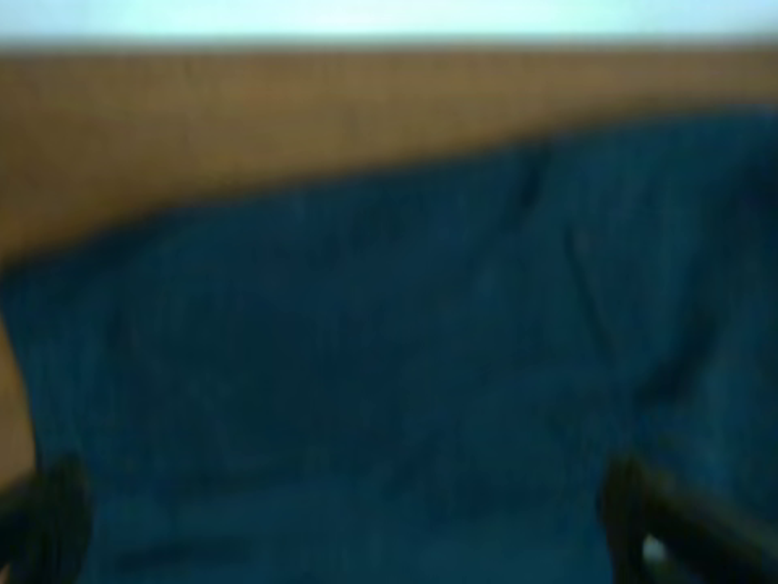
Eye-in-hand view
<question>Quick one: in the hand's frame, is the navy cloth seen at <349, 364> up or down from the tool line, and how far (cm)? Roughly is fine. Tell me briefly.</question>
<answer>It's 5 cm down.</answer>
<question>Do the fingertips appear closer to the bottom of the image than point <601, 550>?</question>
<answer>No.</answer>
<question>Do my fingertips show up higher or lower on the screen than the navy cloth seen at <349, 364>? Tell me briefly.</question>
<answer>In the 2D image, the fingertips appear lower than the navy cloth seen at <349, 364>.</answer>
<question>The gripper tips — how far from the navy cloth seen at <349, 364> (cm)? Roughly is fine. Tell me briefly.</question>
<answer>Close to 13 cm.</answer>
